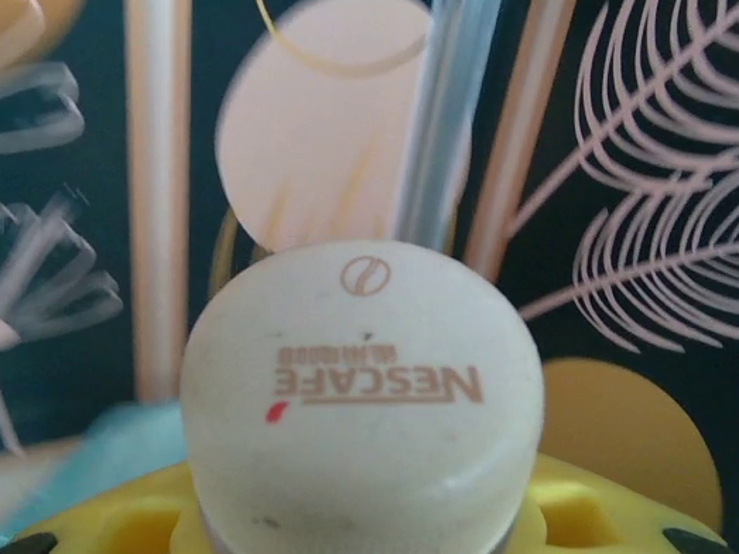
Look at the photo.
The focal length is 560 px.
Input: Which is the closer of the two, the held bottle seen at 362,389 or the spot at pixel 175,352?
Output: the held bottle seen at 362,389
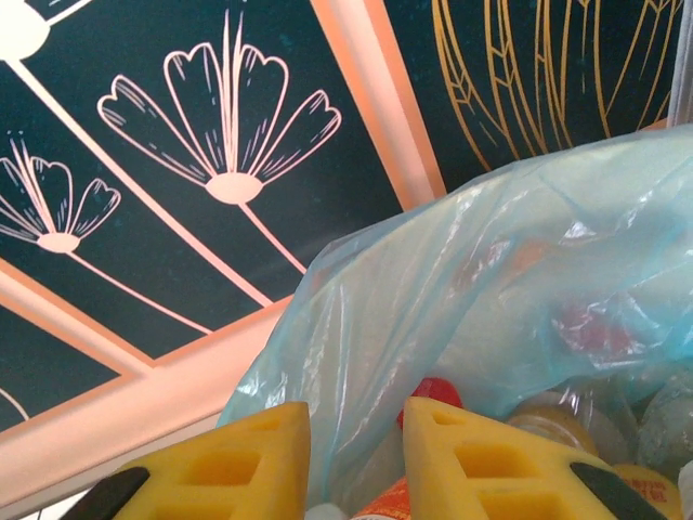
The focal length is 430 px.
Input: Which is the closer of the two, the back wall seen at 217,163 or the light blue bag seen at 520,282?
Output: the light blue bag
